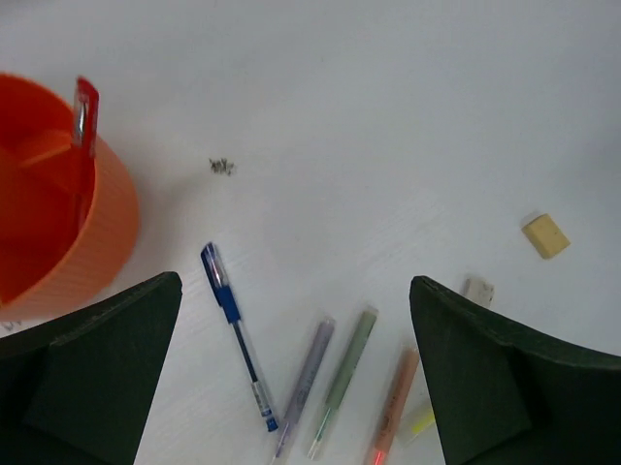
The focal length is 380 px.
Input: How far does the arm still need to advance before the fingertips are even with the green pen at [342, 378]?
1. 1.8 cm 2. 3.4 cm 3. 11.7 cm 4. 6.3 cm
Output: 1. 1.8 cm
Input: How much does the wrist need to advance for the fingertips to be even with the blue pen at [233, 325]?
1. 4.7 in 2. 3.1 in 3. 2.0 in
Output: 3. 2.0 in
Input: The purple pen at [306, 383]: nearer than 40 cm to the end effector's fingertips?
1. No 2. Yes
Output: 2. Yes
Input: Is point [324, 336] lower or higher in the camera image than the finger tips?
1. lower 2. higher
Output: 1. lower
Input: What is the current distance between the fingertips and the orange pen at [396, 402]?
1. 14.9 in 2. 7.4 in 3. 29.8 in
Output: 2. 7.4 in
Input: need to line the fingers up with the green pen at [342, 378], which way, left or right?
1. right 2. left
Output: 1. right
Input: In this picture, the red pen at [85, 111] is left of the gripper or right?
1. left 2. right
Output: 1. left
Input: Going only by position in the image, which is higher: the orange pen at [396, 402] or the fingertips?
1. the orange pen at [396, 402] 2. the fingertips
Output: 2. the fingertips
